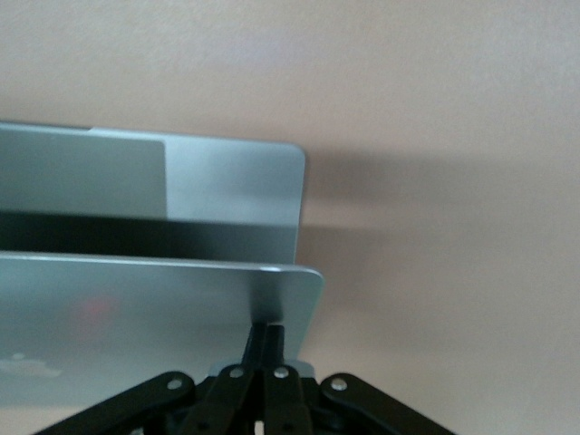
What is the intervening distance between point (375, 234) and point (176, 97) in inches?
6.13

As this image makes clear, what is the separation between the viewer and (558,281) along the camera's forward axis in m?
0.27

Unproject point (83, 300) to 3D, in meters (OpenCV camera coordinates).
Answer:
(-0.087, 0.034, 0.145)

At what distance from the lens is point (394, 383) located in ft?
0.97

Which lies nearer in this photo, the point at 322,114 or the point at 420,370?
the point at 322,114

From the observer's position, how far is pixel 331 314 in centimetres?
26.5

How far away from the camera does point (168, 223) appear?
22.2cm

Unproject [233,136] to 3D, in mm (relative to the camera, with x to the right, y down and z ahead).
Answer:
(-36, -51, 215)

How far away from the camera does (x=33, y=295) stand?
0.466 feet

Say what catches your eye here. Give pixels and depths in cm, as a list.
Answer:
- lid (137, 317): 15.4 cm

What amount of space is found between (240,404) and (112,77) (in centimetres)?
18.7

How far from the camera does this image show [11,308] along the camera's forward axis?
0.15 m

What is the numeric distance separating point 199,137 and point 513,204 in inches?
8.62

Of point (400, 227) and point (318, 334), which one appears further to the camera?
point (318, 334)

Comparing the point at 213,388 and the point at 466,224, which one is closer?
the point at 213,388

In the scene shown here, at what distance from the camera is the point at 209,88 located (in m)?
0.20

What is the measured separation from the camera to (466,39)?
0.21m

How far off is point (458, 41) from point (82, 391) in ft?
1.01
